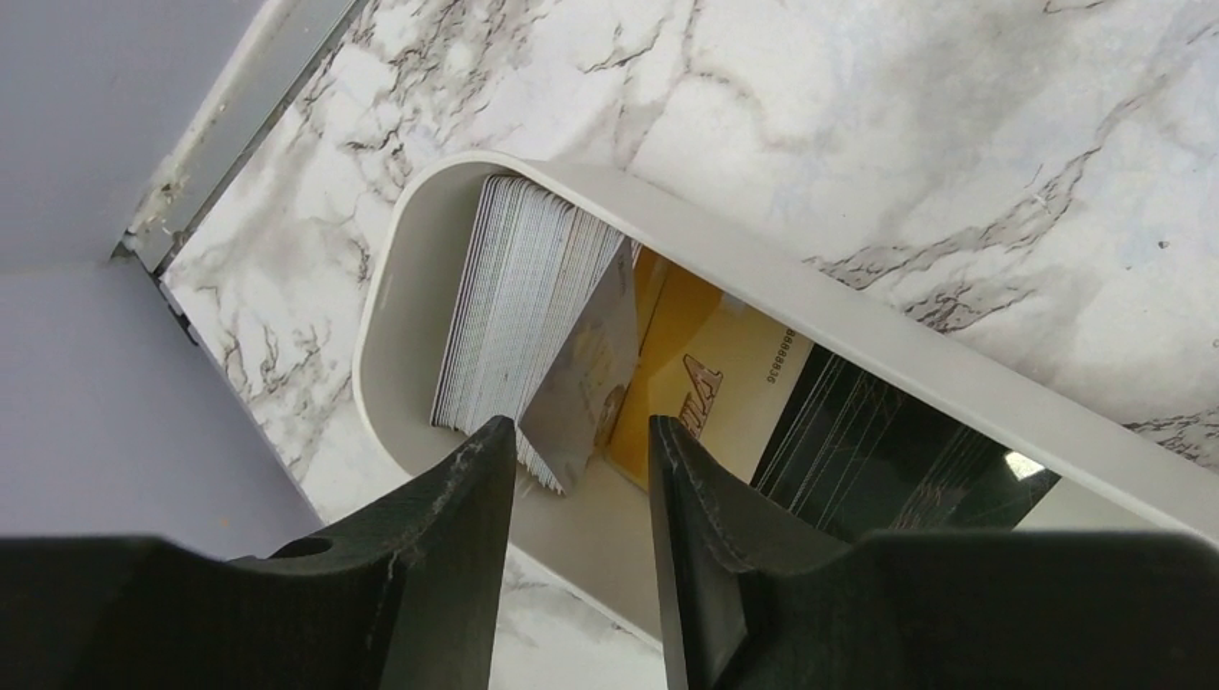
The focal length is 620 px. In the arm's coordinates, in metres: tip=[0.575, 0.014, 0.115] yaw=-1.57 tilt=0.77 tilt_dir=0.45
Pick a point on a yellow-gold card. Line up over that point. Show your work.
Yellow-gold card: at (705, 388)
Going straight down, the gripper lands at: (671, 371)
Error right in the picture ~ 0.012 m
Error up in the picture ~ -0.005 m
Picture right, in the arm's axes = (cos(yaw), sin(yaw)) = (cos(-1.57), sin(-1.57)) = (0.001, -1.000)
Picture up, in the arm's axes = (-sin(yaw), cos(yaw)) = (1.000, 0.001)
Move = error right * picture right + error up * picture up = 0.012 * (0.001, -1.000) + (-0.005) * (1.000, 0.001) = (-0.005, -0.012) m
Target = tip + move = (0.575, 0.014) + (-0.005, -0.012) = (0.570, 0.002) m
Distance to move = sqrt((-0.005)**2 + (-0.012)**2) = 0.013 m
Already lined up (within 0.02 m)? 0.013 < 0.02, so yes
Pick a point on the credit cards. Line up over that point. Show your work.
Credit cards: at (511, 288)
Going straight down, the gripper lands at: (671, 371)
Error right in the picture ~ -0.039 m
Error up in the picture ~ 0.030 m
Picture right, in the arm's axes = (cos(yaw), sin(yaw)) = (cos(-1.57), sin(-1.57)) = (0.001, -1.000)
Picture up, in the arm's axes = (-sin(yaw), cos(yaw)) = (1.000, 0.001)
Move = error right * picture right + error up * picture up = -0.039 * (0.001, -1.000) + 0.030 * (1.000, 0.001) = (0.030, 0.039) m
Target = tip + move = (0.575, 0.014) + (0.030, 0.039) = (0.605, 0.053) m
Distance to move = sqrt(0.030**2 + 0.039**2) = 0.049 m
Already lined up (within 0.02 m)? 0.049 >= 0.02, so no
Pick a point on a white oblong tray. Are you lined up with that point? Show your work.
White oblong tray: at (863, 338)
Going straight down, the gripper lands at: (671, 371)
Error right in the picture ~ 0.060 m
Error up in the picture ~ 0.023 m
Picture right, in the arm's axes = (cos(yaw), sin(yaw)) = (cos(-1.57), sin(-1.57)) = (0.001, -1.000)
Picture up, in the arm's axes = (-sin(yaw), cos(yaw)) = (1.000, 0.001)
Move = error right * picture right + error up * picture up = 0.060 * (0.001, -1.000) + 0.023 * (1.000, 0.001) = (0.023, -0.060) m
Target = tip + move = (0.575, 0.014) + (0.023, -0.060) = (0.598, -0.046) m
Distance to move = sqrt(0.023**2 + (-0.060)**2) = 0.064 m
Lined up (within 0.02 m)? 0.064 >= 0.02, so no
